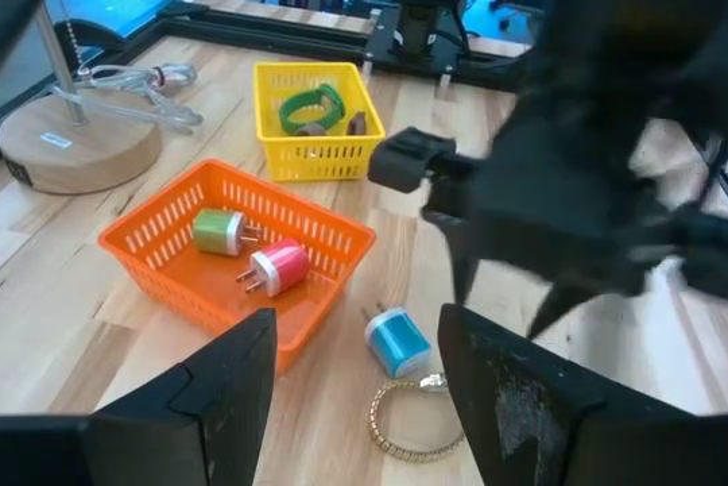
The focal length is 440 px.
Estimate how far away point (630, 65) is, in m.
0.152
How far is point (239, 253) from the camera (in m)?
0.352
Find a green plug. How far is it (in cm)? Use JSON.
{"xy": [217, 231], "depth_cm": 33.3}
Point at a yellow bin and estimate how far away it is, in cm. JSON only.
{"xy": [281, 149], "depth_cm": 38.9}
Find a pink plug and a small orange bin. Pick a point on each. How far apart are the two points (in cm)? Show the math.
Pink plug: at (271, 265), depth ≈ 30.8 cm
Small orange bin: at (166, 257), depth ≈ 33.5 cm
Offset across the image ≈ 8.4 cm
Depth offset = 33.5 - 30.8 = 2.7 cm
Straight-line distance = √(offset across the image² + depth offset²) = √(8.4² + 2.7²) = 8.8 cm
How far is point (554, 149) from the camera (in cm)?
17.1
